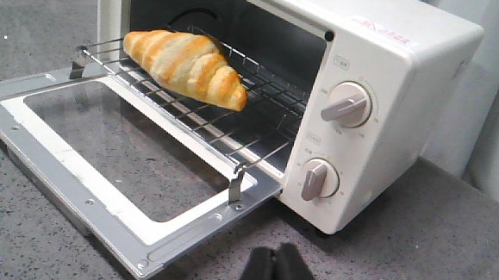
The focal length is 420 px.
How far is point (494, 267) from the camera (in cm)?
45.6
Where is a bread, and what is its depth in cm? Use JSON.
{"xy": [186, 64], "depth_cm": 40.6}
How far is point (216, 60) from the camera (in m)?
0.418
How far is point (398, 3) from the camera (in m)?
0.423
